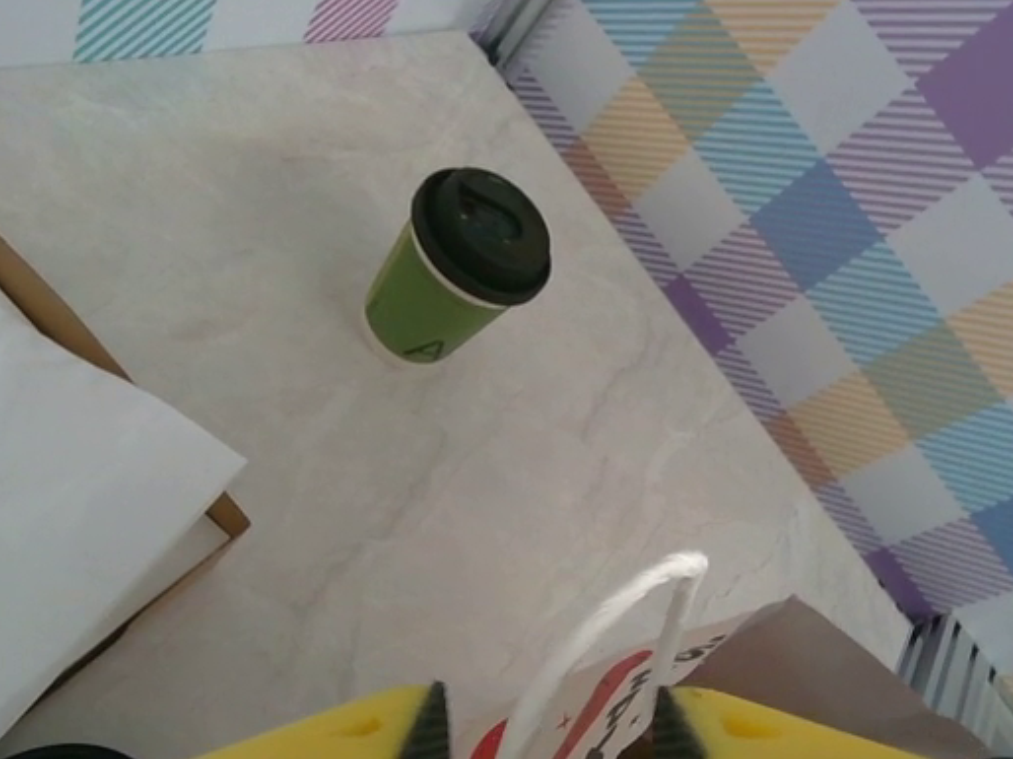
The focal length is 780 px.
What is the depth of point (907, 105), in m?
0.619
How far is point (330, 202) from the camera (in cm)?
53.2
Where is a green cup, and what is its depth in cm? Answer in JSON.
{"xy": [468, 259], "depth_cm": 41.4}
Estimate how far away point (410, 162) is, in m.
0.599
